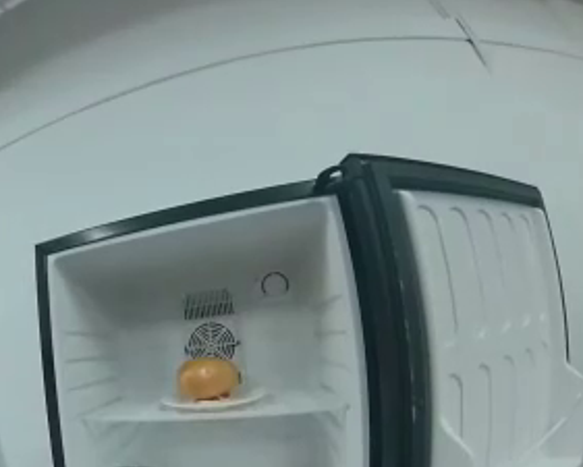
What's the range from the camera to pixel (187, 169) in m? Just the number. 1.131
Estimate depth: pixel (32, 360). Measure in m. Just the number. 0.836
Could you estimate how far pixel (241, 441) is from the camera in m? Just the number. 0.472
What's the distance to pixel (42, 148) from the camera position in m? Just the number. 1.130
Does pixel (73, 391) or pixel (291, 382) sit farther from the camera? pixel (291, 382)
